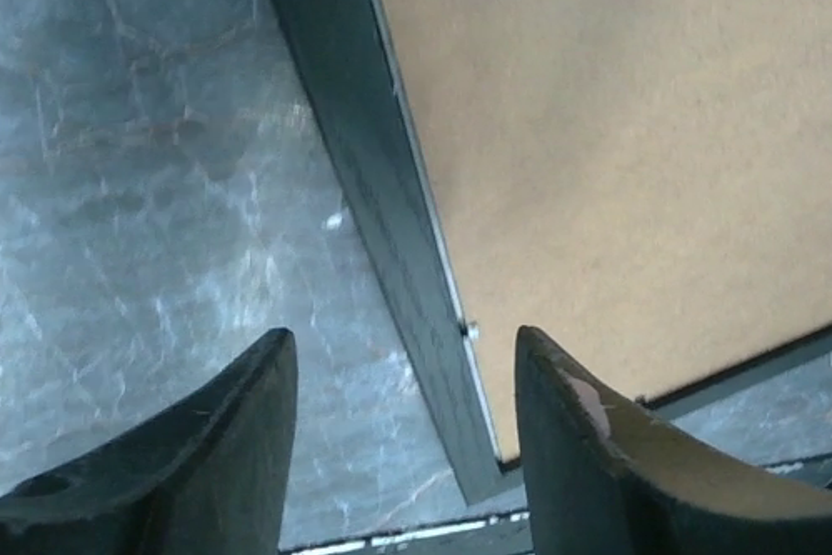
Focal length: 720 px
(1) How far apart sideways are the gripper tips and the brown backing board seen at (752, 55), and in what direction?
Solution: Roughly 8.4 cm to the right for the brown backing board seen at (752, 55).
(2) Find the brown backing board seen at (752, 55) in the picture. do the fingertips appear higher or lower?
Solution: The fingertips are lower in the picture.
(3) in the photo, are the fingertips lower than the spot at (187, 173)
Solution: Yes.
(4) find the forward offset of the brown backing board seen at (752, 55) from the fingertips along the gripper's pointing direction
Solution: The brown backing board seen at (752, 55) is 6.5 cm ahead.
